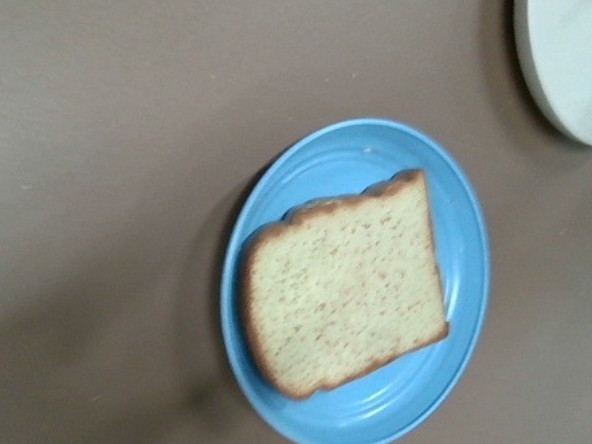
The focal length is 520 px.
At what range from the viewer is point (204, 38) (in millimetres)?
281

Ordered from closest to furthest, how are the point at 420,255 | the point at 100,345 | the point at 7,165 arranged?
the point at 7,165 → the point at 100,345 → the point at 420,255

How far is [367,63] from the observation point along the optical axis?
1.111 feet

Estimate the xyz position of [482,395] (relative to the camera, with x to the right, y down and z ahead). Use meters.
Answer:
(0.145, 0.136, 0.404)

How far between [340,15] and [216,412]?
0.247 m

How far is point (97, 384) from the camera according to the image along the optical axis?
252 millimetres

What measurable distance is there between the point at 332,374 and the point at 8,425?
0.566 feet

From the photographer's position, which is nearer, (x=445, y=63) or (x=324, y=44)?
(x=324, y=44)

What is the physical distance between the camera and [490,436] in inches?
16.17

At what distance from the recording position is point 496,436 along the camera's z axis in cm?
41.4

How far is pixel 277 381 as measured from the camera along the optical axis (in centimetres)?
28.3

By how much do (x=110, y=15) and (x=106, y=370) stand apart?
176 mm

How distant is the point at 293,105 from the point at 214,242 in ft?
0.308

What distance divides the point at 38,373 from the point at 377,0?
11.58 inches

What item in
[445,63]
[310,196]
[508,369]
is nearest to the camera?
[310,196]

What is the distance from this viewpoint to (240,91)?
0.959 ft

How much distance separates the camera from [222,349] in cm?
28.9

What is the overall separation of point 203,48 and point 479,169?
224mm

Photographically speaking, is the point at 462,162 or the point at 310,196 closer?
the point at 310,196

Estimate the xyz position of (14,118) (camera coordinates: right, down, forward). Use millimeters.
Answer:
(-128, -47, 232)

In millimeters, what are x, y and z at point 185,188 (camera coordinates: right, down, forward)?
(-59, -17, 276)

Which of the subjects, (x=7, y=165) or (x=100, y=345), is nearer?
(x=7, y=165)

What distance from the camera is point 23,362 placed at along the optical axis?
0.768 feet
